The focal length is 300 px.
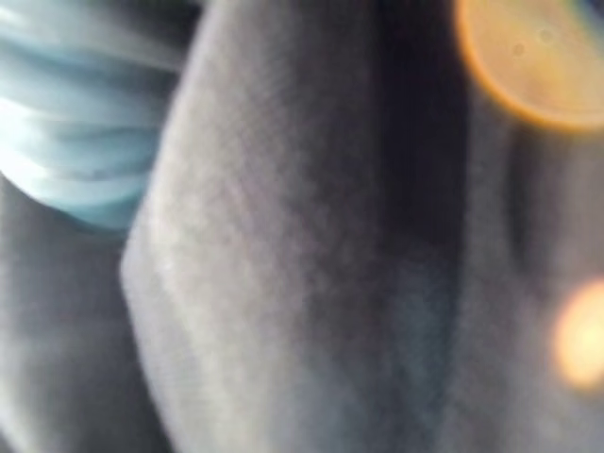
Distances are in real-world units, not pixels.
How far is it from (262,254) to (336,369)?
2.8 centimetres

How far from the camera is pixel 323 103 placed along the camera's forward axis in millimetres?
61

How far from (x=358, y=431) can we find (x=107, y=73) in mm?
105

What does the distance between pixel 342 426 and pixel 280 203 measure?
5.0 centimetres

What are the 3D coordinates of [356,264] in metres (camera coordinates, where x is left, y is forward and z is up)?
(-0.014, 0.063, -0.005)

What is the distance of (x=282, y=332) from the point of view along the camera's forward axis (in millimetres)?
59

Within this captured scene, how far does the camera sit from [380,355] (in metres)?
0.069

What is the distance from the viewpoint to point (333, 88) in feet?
0.203

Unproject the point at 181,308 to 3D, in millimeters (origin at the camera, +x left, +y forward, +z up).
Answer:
(25, 71, -16)

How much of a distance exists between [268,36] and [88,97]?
0.171ft

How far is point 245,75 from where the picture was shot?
62 millimetres

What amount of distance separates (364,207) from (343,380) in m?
0.037

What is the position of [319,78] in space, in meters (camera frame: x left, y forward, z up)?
(-0.006, 0.060, 0.033)

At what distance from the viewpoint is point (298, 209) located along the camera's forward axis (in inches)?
2.25

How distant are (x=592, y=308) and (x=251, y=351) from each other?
11.4 cm

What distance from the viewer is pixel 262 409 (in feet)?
0.221

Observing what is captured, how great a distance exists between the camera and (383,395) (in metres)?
0.069

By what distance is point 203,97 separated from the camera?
6.9cm
